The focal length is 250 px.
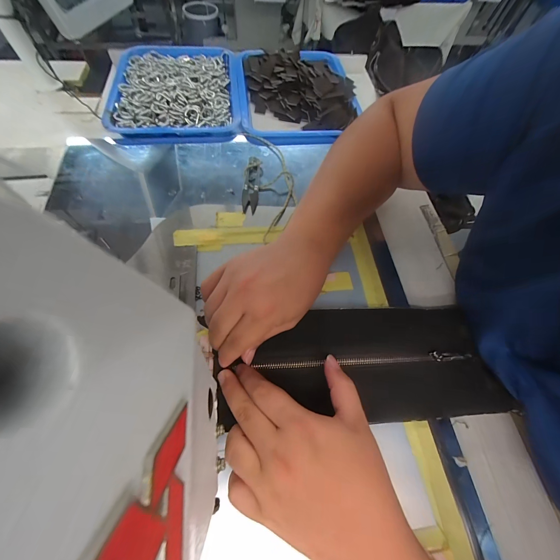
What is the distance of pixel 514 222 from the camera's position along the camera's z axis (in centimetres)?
21.7

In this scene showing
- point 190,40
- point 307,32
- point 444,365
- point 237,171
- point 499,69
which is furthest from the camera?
point 190,40

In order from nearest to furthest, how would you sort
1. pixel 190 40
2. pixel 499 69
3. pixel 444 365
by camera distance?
pixel 499 69 → pixel 444 365 → pixel 190 40

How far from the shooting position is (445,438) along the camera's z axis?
24.3 centimetres

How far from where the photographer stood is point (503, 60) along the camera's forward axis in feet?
0.680

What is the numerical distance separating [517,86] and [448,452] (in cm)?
32.4

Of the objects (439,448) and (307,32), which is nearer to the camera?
(439,448)

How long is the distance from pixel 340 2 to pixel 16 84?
1.712m

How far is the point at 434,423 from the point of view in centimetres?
24.8

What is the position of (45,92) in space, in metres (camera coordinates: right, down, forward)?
(-0.438, -0.349, 0.462)

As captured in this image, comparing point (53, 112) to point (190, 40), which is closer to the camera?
point (53, 112)

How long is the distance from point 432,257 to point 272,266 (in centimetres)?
27.2

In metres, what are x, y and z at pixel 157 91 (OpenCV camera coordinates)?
(-0.216, -0.334, 0.438)

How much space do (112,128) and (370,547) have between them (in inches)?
22.55

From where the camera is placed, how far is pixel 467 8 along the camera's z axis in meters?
1.491

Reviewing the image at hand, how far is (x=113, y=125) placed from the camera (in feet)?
1.297

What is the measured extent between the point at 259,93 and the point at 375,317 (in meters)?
0.490

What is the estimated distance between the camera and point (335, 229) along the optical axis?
267 mm

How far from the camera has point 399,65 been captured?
662 millimetres

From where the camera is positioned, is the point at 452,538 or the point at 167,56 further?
the point at 167,56

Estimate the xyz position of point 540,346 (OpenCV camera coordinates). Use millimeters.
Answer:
(237, 61, 226)

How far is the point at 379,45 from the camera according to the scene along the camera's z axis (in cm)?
58.7

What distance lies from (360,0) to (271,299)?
2051 millimetres
